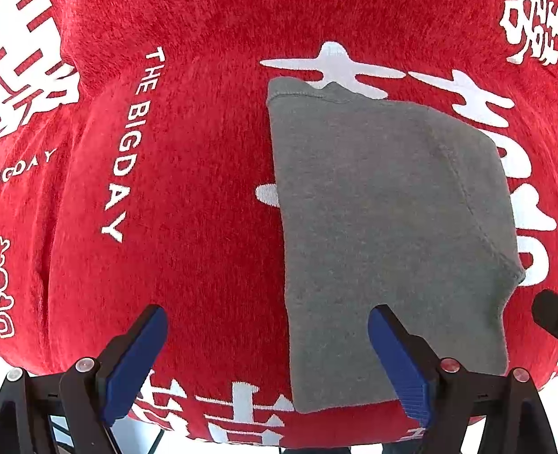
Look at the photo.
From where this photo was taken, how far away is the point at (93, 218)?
About 11.0 inches
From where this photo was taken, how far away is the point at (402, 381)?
About 3.1 inches
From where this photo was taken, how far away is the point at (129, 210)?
About 10.8 inches
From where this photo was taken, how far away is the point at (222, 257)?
About 10.0 inches
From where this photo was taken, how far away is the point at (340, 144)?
About 9.0 inches
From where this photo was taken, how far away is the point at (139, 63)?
About 13.5 inches
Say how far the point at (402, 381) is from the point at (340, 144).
About 7.6 inches
